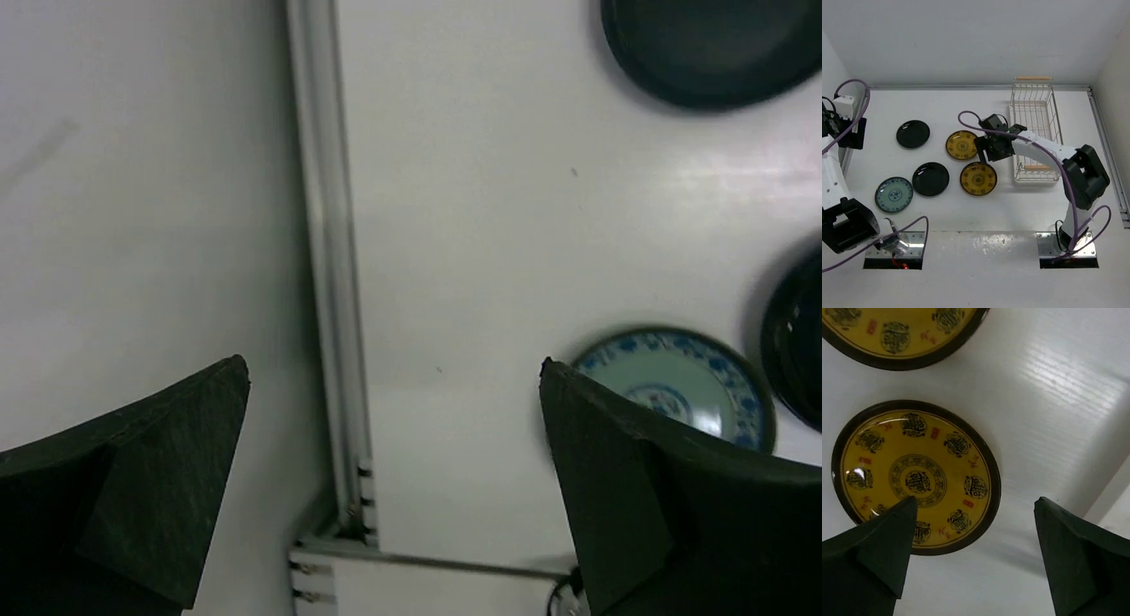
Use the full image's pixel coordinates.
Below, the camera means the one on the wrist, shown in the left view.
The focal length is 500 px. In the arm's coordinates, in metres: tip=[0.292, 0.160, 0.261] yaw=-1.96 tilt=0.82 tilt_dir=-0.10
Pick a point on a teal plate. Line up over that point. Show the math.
Teal plate: at (668, 386)
Where the gripper would land: (501, 302)
Error right in the picture ≈ 0.118 m
Error up in the picture ≈ -0.059 m
Picture right, in the arm's axes = (cos(yaw), sin(yaw)) = (cos(-1.96), sin(-1.96)) = (-0.379, -0.925)
Picture up, in the arm's axes = (-sin(yaw), cos(yaw)) = (0.925, -0.379)
Move = error right × picture right + error up × picture up = 0.118 × (-0.379, -0.925) + (-0.059) × (0.925, -0.379) = (-0.099, -0.087) m
Target = tip + move = (0.292, 0.160) + (-0.099, -0.087) = (0.193, 0.073) m
Length of the move = √((-0.099)² + (-0.087)²) = 0.132 m
Lined up already (within 0.02 m)? 0.132 ≥ 0.02, so no
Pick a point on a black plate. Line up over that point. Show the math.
Black plate: at (713, 44)
Where the gripper would land: (501, 302)
Error right in the picture ≈ 0.132 m
Error up in the picture ≈ 0.165 m
Picture right, in the arm's axes = (cos(yaw), sin(yaw)) = (cos(-1.96), sin(-1.96)) = (-0.379, -0.925)
Picture up, in the arm's axes = (-sin(yaw), cos(yaw)) = (0.925, -0.379)
Move = error right × picture right + error up × picture up = 0.132 × (-0.379, -0.925) + 0.165 × (0.925, -0.379) = (0.103, -0.185) m
Target = tip + move = (0.292, 0.160) + (0.103, -0.185) = (0.395, -0.025) m
Length of the move = √(0.103² + (-0.185)²) = 0.212 m
Lined up already (within 0.02 m)? 0.212 ≥ 0.02, so no
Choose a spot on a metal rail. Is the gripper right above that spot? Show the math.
Metal rail: at (328, 257)
Where the gripper would land: (501, 302)
Error right in the picture ≈ -0.157 m
Error up in the picture ≈ 0.036 m
Picture right, in the arm's axes = (cos(yaw), sin(yaw)) = (cos(-1.96), sin(-1.96)) = (-0.379, -0.925)
Picture up, in the arm's axes = (-sin(yaw), cos(yaw)) = (0.925, -0.379)
Move = error right × picture right + error up × picture up = -0.157 × (-0.379, -0.925) + 0.036 × (0.925, -0.379) = (0.093, 0.132) m
Target = tip + move = (0.292, 0.160) + (0.093, 0.132) = (0.385, 0.292) m
Length of the move = √(0.093² + 0.132²) = 0.161 m
Lined up (within 0.02 m)? 0.161 ≥ 0.02, so no
